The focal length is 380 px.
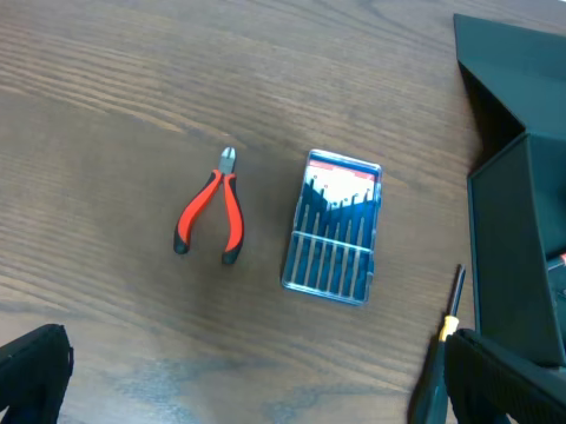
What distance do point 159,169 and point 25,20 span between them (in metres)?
0.24

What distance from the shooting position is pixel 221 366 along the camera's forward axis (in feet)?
0.93

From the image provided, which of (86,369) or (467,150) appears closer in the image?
(86,369)

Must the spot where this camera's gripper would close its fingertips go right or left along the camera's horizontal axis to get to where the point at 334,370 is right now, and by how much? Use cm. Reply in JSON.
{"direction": "right", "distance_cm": 4.6}

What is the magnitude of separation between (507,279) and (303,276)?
0.16 metres

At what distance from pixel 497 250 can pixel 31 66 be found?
46.7cm

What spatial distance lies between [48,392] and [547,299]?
0.981ft

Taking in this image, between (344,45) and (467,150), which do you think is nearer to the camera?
(467,150)

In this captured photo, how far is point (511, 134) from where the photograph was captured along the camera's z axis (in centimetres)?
42.4

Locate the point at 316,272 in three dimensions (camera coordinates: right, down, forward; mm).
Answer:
(27, 50, 319)

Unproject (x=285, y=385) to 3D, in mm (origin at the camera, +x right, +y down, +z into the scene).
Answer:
(2, 130, 286)

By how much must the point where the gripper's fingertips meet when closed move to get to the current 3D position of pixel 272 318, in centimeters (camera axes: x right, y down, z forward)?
(-0.1, 5.1, 20.9)

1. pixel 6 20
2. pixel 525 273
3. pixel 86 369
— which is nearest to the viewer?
pixel 86 369

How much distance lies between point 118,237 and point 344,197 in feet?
0.65

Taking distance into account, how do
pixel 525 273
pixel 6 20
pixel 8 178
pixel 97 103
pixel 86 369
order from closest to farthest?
pixel 86 369
pixel 525 273
pixel 8 178
pixel 97 103
pixel 6 20

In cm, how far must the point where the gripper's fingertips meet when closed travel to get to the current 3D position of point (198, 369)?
21.1

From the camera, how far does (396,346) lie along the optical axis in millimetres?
311

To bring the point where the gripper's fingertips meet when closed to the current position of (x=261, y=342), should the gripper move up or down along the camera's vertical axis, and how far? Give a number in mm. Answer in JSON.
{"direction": "down", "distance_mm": 67}

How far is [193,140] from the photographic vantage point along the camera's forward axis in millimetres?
358

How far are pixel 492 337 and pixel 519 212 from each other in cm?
10.2

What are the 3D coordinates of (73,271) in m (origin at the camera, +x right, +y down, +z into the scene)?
(-0.167, 0.047, 0.293)

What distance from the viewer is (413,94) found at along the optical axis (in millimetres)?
424

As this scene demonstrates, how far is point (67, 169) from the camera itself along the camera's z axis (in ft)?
1.07

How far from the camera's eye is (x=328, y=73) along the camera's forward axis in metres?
0.42

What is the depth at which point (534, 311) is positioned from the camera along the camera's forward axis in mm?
278

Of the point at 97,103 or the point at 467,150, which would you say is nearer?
the point at 97,103

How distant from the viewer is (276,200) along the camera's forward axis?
0.35m
